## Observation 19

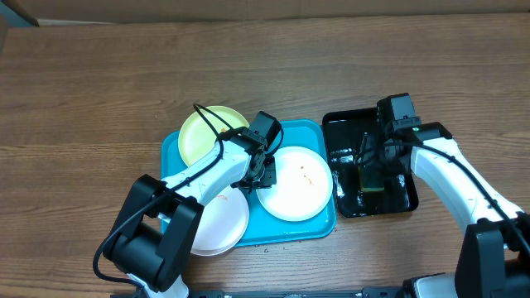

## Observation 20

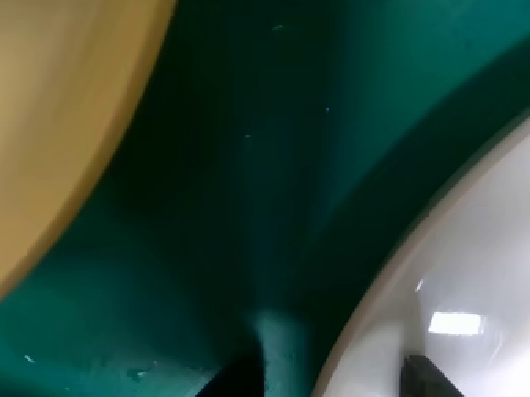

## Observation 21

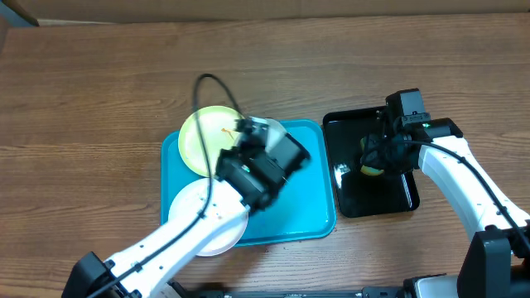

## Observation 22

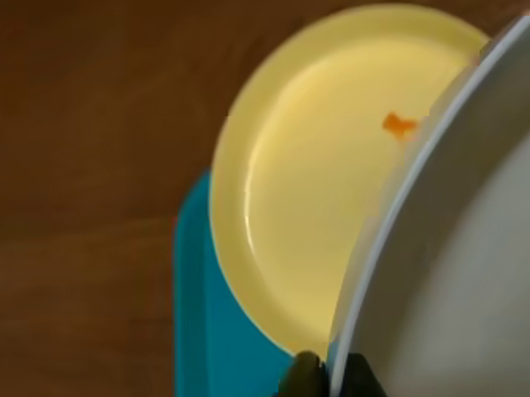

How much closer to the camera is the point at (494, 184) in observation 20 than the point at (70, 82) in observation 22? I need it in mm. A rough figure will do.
412 mm

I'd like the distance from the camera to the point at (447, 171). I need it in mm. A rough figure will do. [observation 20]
78 mm

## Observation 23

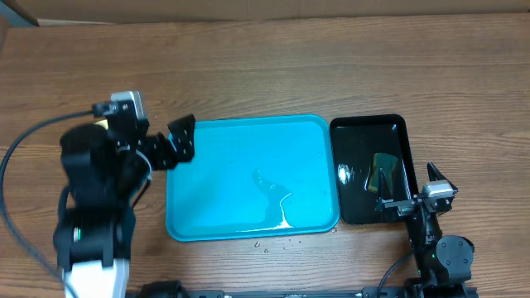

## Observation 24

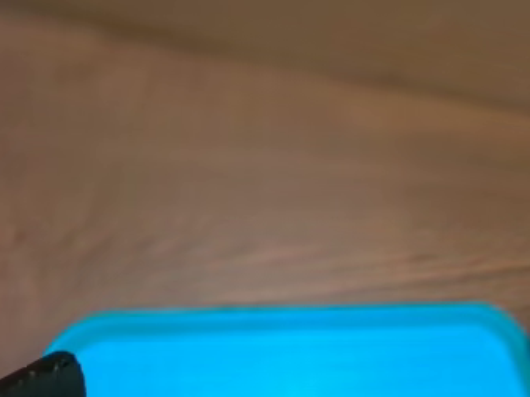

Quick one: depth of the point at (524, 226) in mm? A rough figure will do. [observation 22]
86 mm

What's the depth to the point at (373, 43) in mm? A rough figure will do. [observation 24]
599 mm

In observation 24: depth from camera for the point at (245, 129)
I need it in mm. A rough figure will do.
546 mm

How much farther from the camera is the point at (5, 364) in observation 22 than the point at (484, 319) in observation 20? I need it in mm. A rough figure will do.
369 mm

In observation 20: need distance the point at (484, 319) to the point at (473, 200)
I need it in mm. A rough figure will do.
22 mm

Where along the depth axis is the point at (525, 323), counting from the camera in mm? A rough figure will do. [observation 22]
89 mm

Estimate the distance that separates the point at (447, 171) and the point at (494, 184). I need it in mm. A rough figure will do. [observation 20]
8 mm

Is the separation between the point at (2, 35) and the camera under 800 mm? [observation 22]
yes

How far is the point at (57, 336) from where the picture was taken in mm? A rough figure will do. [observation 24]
385 mm

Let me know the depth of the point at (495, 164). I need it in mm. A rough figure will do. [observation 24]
618 mm

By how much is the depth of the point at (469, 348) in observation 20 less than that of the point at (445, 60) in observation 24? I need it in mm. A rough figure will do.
537 mm

